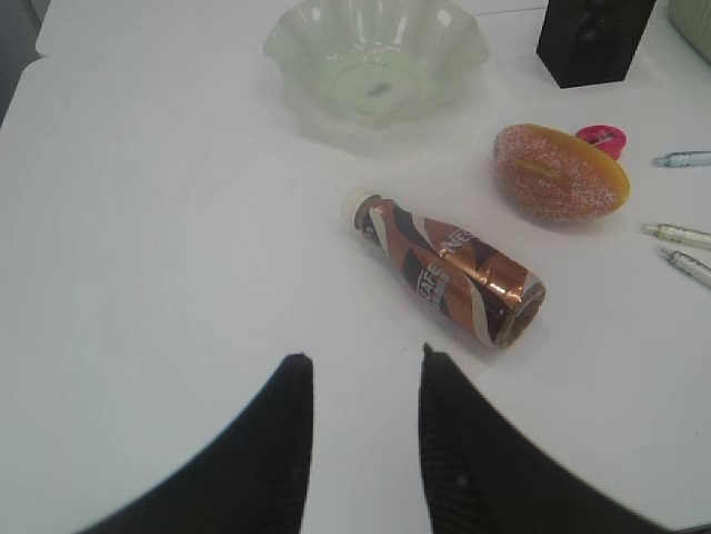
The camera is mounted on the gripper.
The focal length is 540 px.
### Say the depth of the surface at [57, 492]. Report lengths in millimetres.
336

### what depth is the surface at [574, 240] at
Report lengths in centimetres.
44.6

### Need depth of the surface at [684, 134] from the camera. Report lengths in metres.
0.524

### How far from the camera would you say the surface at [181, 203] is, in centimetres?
48.5

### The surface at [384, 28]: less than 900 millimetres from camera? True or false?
true

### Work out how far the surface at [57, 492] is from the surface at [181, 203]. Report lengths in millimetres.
242

